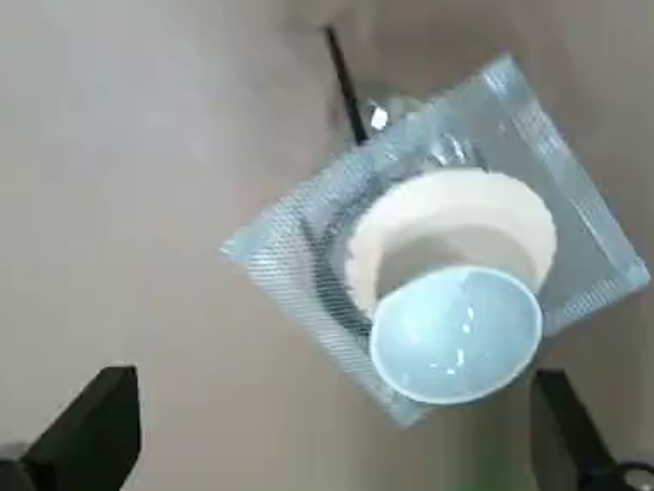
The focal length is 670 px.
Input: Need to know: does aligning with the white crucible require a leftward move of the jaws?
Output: no
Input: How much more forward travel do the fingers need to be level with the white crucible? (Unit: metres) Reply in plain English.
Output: Looks like 0.093m.
